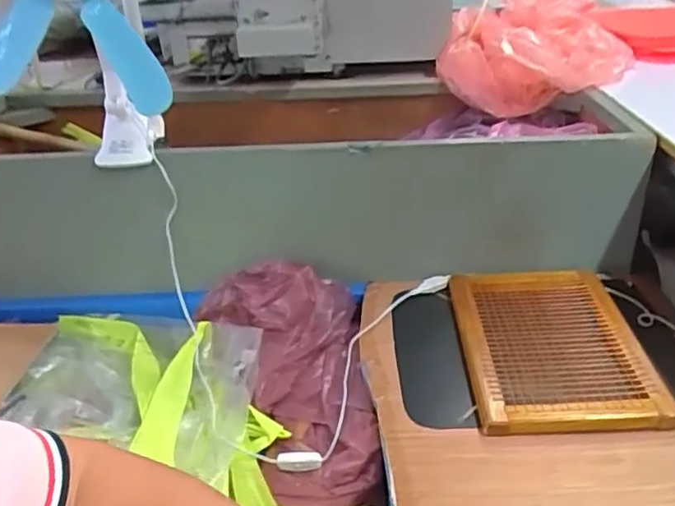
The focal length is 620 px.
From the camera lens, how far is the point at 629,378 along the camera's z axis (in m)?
0.77

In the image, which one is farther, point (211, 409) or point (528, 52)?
point (528, 52)

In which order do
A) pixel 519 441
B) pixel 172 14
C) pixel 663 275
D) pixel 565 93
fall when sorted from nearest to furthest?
pixel 519 441 → pixel 663 275 → pixel 565 93 → pixel 172 14

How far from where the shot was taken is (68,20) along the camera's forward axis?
5.524ft

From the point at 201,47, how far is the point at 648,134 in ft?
2.93

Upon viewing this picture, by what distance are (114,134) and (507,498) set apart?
0.74 meters

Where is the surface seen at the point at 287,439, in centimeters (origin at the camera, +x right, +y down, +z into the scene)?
(-6.7, 24.9, 84.1)

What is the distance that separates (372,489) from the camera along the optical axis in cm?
74.7

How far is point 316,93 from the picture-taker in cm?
123.0

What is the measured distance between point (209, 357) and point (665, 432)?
0.65m

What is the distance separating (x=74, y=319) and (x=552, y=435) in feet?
2.37

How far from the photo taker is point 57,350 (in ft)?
3.11

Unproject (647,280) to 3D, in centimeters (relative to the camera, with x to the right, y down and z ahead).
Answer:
(50.9, 4.5, 99.8)

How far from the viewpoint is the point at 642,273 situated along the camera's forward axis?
3.325ft

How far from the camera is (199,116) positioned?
4.112 ft

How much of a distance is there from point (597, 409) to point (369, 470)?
0.940ft

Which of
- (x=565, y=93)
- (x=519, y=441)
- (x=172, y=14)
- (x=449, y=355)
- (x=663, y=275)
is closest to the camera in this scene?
(x=519, y=441)

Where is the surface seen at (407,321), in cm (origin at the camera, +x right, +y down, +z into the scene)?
(10.3, 10.1, 91.5)

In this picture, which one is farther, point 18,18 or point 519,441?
point 18,18

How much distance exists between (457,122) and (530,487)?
2.423ft

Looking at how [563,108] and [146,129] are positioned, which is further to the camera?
[563,108]

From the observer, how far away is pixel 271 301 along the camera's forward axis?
960 mm

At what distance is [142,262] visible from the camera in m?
1.03
